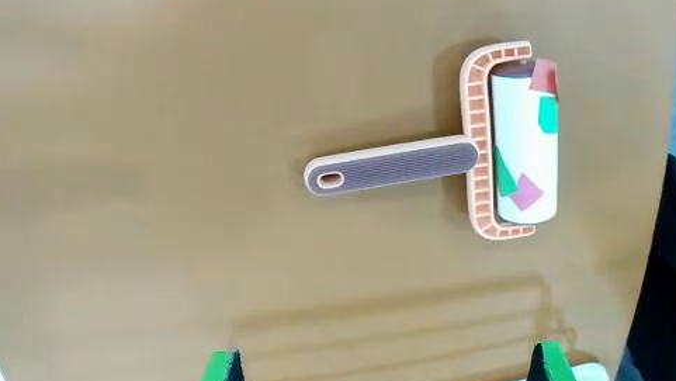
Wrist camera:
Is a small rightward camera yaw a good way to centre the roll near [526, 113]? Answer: yes
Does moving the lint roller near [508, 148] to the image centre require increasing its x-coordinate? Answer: no
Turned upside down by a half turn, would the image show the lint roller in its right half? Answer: no
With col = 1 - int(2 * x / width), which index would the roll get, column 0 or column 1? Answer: column 0
